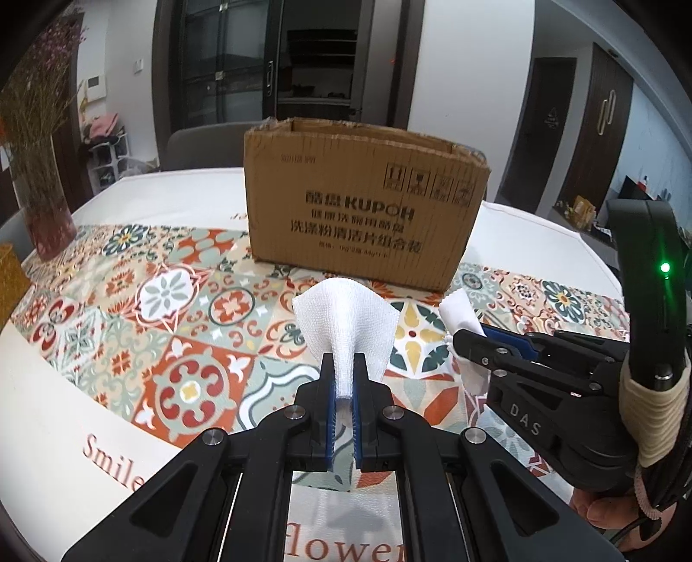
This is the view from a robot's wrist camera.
I need to know: is pixel column 378, row 107 over 25 in from the camera? True or false?
Answer:
True.
I want the one farther from the camera, pixel column 366, row 191 or pixel column 139, row 264.
Answer:
Pixel column 139, row 264.
In this picture, how far from the camera is pixel column 389, row 454?
Answer:
2.5 in.
